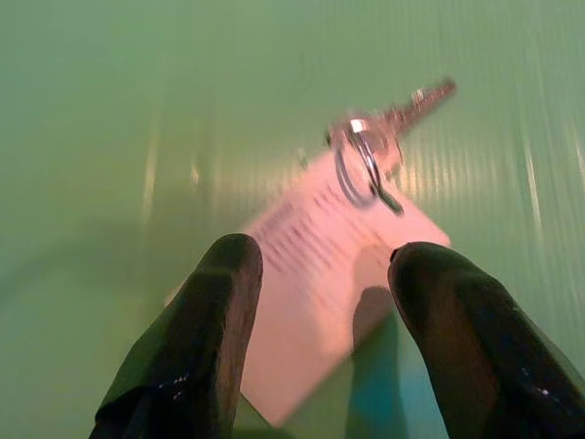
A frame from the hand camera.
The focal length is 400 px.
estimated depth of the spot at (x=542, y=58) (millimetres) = 149
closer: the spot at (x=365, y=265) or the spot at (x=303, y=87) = spot at (x=365, y=265)
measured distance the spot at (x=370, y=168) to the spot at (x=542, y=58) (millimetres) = 86
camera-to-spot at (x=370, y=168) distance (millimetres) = 129
